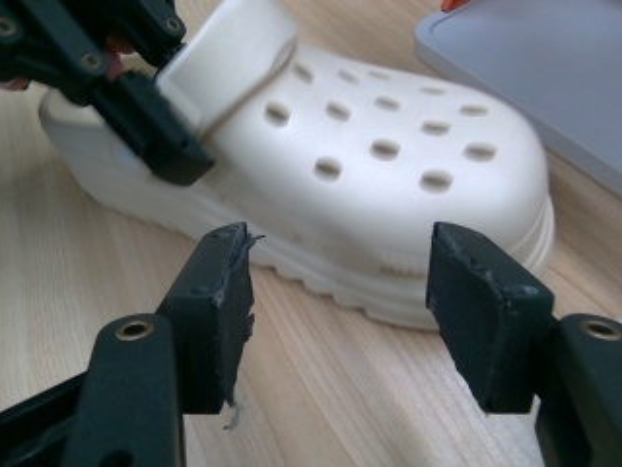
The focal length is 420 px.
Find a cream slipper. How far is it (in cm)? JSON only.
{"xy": [366, 150], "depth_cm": 15.0}
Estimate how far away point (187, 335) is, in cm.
7.2
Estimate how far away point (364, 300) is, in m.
0.18
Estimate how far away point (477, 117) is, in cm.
15.9
